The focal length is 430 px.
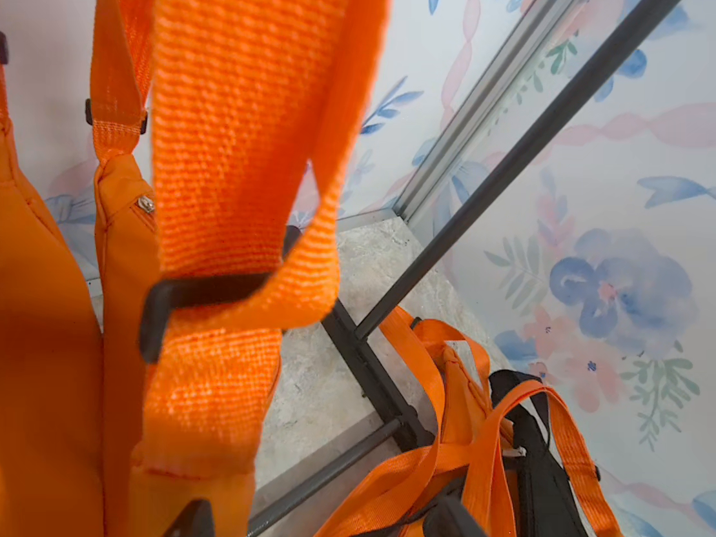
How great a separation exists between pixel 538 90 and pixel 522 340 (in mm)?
325

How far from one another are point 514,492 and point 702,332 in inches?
10.83

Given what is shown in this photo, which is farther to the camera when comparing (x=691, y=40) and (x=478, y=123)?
(x=478, y=123)

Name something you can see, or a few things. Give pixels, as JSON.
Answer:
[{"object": "bag", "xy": [37, 345]}]

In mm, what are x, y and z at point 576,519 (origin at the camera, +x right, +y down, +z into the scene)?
(221, 241, 461)

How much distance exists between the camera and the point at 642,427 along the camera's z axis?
0.575 m

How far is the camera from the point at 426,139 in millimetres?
625

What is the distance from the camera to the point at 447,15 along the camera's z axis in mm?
447

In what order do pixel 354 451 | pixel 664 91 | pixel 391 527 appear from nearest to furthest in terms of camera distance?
pixel 391 527 → pixel 354 451 → pixel 664 91

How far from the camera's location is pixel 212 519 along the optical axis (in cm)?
8.8

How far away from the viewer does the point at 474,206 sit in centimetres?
35.3

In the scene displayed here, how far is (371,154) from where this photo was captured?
562mm

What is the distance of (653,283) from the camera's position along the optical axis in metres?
0.532

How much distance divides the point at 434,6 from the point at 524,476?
439 mm

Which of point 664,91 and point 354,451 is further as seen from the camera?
point 664,91

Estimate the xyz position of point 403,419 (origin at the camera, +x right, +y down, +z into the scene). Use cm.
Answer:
(4.4, 14.3, 44.4)

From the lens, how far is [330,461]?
405 millimetres

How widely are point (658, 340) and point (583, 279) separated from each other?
0.102 meters
